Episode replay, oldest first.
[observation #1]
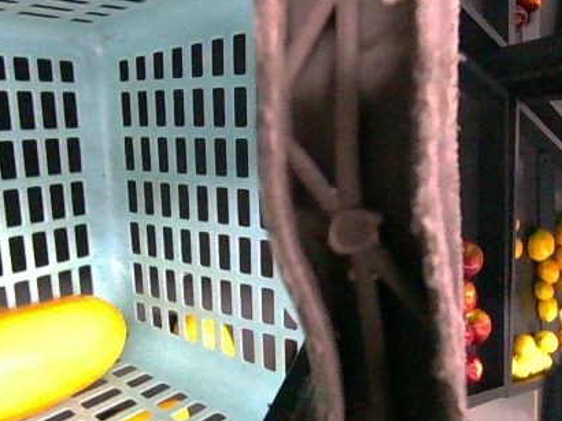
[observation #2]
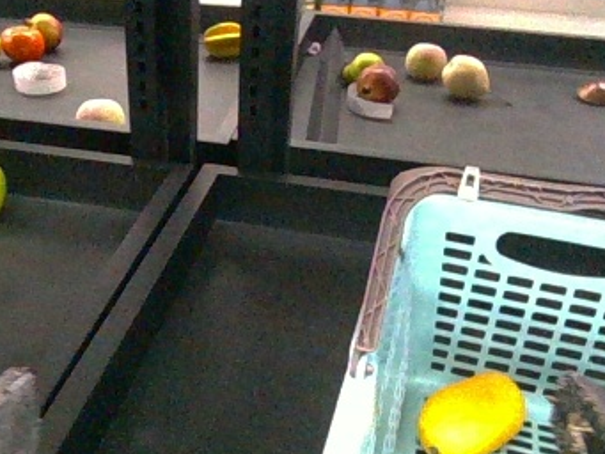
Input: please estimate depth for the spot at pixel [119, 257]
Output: 74.1cm
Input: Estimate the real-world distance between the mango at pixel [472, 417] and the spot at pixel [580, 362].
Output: 13.0cm
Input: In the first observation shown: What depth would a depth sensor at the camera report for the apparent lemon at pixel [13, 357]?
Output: 27.6cm
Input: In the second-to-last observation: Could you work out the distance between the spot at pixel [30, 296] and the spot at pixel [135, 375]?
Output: 7.5cm
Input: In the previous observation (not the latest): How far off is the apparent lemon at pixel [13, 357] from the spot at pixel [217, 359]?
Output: 10.6cm
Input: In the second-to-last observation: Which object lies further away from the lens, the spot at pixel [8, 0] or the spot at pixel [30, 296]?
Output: the spot at pixel [30, 296]
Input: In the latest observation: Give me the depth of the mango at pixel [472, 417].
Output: 59.1cm
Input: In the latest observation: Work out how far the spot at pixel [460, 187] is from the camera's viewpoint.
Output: 42.4cm
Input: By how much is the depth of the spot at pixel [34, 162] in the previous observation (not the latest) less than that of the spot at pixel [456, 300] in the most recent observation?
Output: 34.0cm
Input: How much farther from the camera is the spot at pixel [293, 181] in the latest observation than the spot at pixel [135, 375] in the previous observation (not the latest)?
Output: 57.5cm
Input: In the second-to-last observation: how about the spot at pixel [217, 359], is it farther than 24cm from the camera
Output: yes
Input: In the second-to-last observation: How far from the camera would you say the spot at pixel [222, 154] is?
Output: 28.9cm
